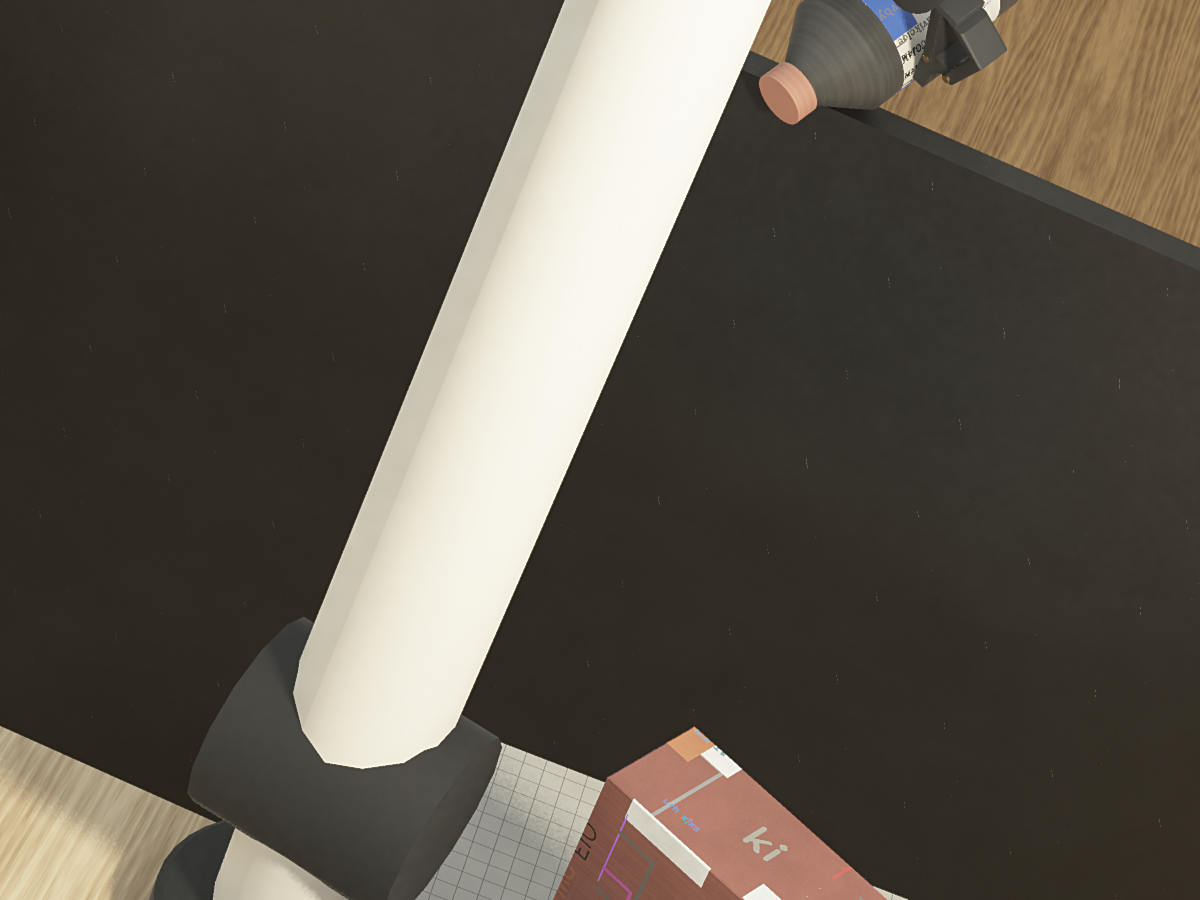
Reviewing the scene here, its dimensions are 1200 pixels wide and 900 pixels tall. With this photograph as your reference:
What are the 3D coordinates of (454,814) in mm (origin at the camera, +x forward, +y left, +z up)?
(2072, 70, -174)

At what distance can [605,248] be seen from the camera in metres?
1.852

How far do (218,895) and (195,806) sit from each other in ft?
1.873

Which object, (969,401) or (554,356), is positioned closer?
(554,356)

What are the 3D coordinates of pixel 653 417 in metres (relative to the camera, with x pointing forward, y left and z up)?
(2.418, -0.030, 0.018)

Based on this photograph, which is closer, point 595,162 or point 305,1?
point 595,162

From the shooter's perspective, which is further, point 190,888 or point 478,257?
point 190,888

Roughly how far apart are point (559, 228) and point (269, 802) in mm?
352

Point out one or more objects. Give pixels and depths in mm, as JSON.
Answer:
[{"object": "bottle", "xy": [849, 55], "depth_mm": 2232}]

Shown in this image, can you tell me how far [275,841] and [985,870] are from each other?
619mm

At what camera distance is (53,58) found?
2393 millimetres

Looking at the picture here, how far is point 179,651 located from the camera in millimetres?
2619

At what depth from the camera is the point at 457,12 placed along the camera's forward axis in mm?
2301

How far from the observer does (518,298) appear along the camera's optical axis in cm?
187.0

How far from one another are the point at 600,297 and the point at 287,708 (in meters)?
0.290

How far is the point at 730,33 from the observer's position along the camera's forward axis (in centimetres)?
179.6

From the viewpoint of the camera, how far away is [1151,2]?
4.426 meters

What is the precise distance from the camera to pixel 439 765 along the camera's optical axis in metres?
2.028
